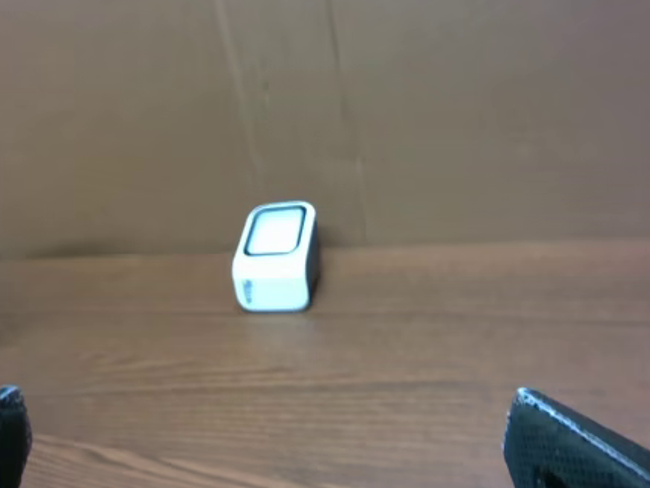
What's the camera-distance offset of point (20, 81) beyond point (272, 34) in mm? Roughly is fine. Tell me briefly.
Around 138 mm, I think.
Give the depth of point (520, 152) relative to the camera. Answer in mm. Roughly is fine. Answer in a sentence.
I'd estimate 586 mm.
Estimate, in the real 3D scene, the distance from point (20, 81) to point (552, 171). Answer in mm. Roughly is fine. Answer in a sentence.
That's roughly 774 mm.
